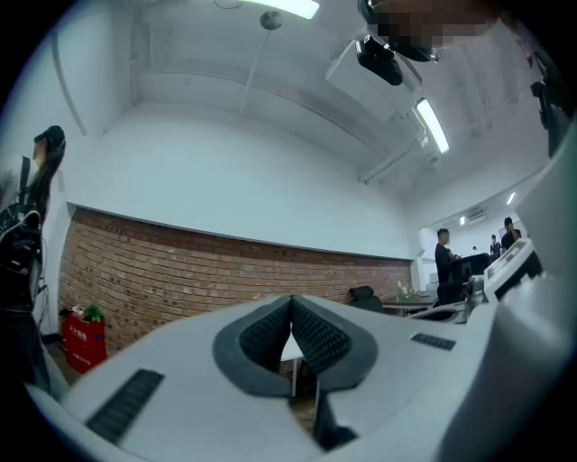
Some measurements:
Along the viewing axis, the point at (x=388, y=179) lies beyond the point at (x=346, y=263) by 3.0ft.
Relative to the camera, the point at (x=238, y=323) sits at a depth of 0.2ft.
In this image, the depth of the point at (x=398, y=189) is roughly 9.2ft.
As far as I can tell, the point at (x=211, y=274) is 3.2ft from the camera.
